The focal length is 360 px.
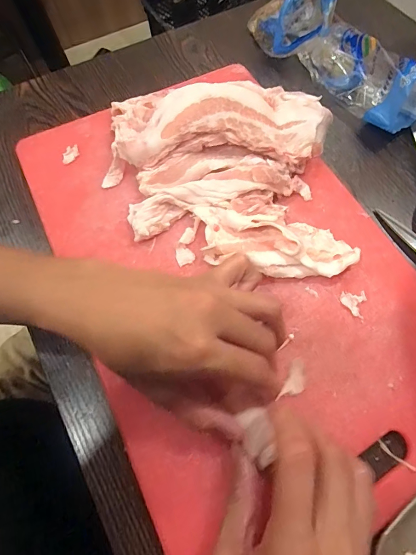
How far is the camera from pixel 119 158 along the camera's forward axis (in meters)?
0.344

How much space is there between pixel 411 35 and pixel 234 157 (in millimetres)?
382

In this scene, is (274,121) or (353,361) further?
(274,121)

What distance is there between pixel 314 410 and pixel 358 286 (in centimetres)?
10.7

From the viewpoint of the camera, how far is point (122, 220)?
33.7 centimetres

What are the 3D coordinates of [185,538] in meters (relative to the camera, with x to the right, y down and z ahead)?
(-0.011, 0.163, 0.272)

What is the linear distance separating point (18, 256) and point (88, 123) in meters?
0.175

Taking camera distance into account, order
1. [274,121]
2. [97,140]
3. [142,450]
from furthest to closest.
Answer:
1. [97,140]
2. [274,121]
3. [142,450]

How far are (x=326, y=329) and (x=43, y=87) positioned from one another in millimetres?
406

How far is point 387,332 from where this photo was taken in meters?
0.301

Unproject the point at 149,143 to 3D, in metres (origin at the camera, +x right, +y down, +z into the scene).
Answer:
(-0.054, -0.131, 0.336)

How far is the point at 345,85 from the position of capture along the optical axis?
0.383 metres

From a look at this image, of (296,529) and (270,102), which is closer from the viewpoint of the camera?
(296,529)

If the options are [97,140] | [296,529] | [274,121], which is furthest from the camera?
[97,140]

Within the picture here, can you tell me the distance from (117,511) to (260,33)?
0.493m

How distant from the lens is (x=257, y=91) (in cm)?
33.7

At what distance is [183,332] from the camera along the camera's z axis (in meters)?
0.224

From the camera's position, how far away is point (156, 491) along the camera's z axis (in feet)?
0.929

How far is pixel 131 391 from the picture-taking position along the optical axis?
293 millimetres

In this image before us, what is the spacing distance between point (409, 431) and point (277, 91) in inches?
12.38

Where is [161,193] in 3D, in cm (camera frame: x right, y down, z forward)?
(-4.1, -8.0, 33.0)

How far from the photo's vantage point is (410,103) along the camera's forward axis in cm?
37.2

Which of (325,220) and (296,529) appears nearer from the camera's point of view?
(296,529)
